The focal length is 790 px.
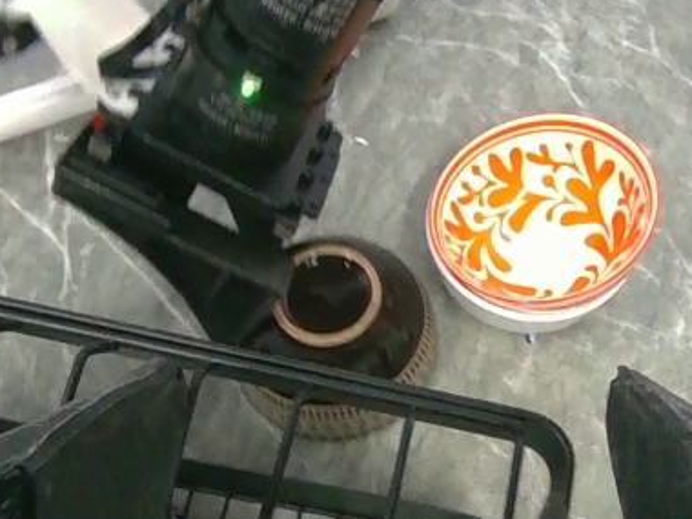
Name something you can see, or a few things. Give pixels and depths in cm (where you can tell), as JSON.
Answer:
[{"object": "brown bowl", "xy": [341, 365]}, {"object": "orange-red patterned bowl", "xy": [545, 210], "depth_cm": 43.4}, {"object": "dish rack", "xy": [423, 430]}]

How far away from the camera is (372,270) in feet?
1.353

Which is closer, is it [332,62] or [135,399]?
[135,399]

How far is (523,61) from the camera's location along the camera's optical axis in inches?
20.77

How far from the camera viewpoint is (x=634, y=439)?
4.84 inches

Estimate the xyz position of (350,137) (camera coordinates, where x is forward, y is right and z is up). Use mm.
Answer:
(504, 4, 77)

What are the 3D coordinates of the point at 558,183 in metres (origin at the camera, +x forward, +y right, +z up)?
(0.433, 0.119, 0.043)

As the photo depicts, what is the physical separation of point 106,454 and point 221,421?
0.312 m

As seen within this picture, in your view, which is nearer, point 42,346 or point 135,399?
point 135,399

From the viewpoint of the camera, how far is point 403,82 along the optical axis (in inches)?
20.61

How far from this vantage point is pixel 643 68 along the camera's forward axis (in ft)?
1.703

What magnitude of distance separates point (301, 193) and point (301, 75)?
0.205ft

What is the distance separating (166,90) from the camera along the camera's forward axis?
1.045 ft

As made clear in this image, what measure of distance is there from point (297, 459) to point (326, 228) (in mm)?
138

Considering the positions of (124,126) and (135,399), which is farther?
(124,126)

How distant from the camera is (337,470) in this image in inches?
15.83

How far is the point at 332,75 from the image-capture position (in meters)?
0.310

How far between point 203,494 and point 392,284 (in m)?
0.143
